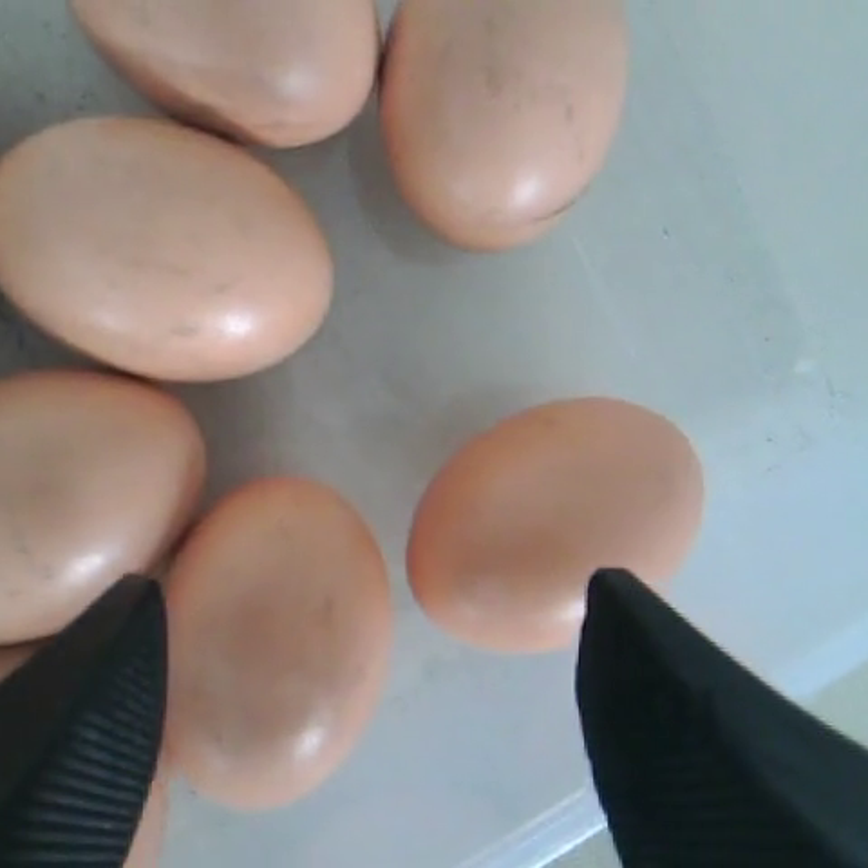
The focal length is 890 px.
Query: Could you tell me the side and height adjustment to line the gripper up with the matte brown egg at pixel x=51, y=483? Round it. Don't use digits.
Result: Left by two inches, up by one inch
